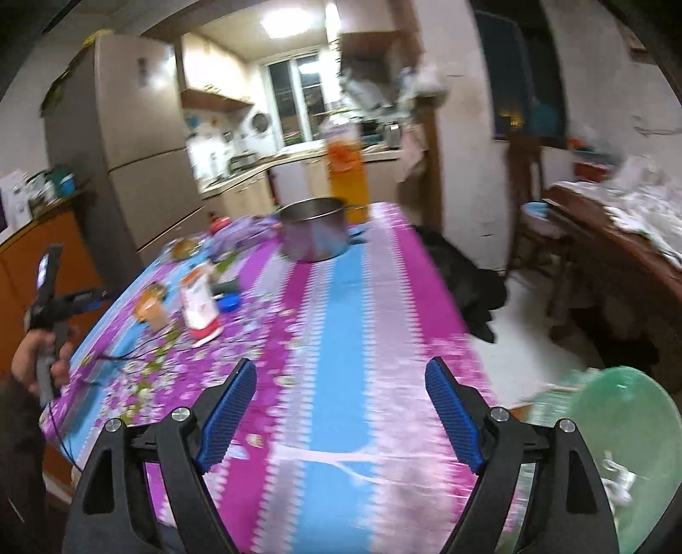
the surface at column 516, row 229 z-depth - 1.276 m.
the surface at column 353, row 236 z-depth - 0.561 m.
the surface at column 528, row 247 z-depth - 1.493 m.
the surface at column 228, row 82 z-depth - 1.876 m.
the surface at column 189, row 160 z-depth - 1.080 m.
the surface at column 133, row 248 z-depth - 0.784 m.
distance from the surface at column 133, row 248 to the surface at column 353, row 236 - 0.873 m.
depth to the surface at column 533, row 148 - 1.094 m.
